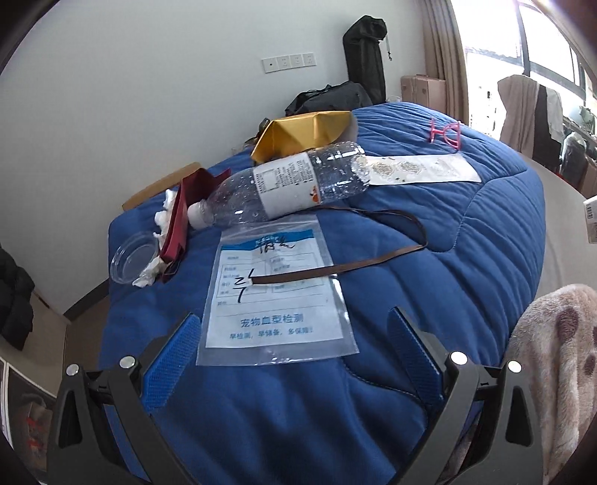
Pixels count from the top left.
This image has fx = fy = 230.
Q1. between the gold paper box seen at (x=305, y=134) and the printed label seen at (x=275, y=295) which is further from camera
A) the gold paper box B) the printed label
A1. A

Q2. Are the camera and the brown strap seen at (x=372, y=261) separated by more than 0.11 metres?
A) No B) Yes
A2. B

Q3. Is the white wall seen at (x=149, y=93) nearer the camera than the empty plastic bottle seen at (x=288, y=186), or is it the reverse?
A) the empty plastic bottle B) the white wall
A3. A

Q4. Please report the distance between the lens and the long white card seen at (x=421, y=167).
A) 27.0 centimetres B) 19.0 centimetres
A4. A

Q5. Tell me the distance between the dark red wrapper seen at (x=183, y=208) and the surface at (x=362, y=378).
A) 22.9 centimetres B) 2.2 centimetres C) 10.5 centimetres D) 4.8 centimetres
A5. A

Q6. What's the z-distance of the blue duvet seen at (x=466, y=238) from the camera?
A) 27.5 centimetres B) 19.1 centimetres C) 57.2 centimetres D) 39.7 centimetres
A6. B

